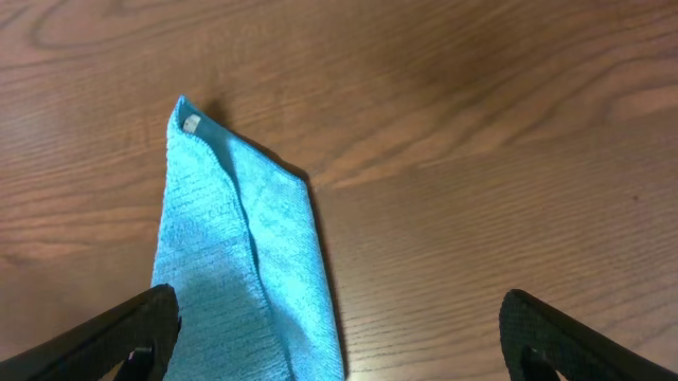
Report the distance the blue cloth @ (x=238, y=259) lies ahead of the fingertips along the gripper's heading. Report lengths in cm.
17.0cm
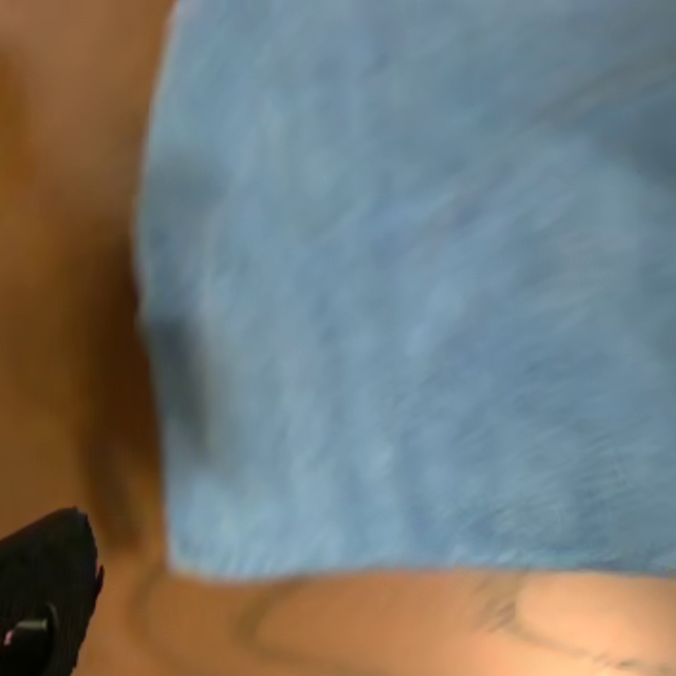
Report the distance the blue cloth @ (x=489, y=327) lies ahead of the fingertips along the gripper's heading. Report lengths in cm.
13.7cm
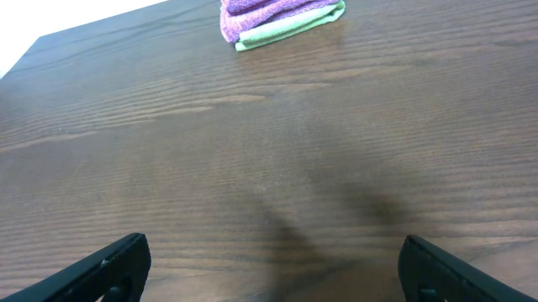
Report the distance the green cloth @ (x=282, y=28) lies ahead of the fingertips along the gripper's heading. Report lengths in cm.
30.8cm
